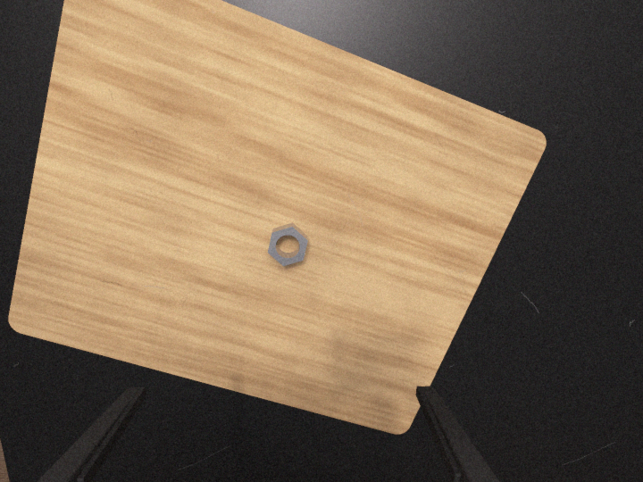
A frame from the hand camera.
how far the nut at (282, 254) from point (84, 331)
No need to be exact.
Answer: 16 cm
camera to the nut at (282, 254) distance pls
No need to be exact.
Answer: 27 cm
camera to point (10, 245) distance pls
No need to be exact.
Answer: 27 cm
what is distance of point (139, 33) to the camera
No need to be exact.
Answer: 24 cm
What distance separates point (84, 331) from the camera? No need to be exact.
Answer: 29 cm
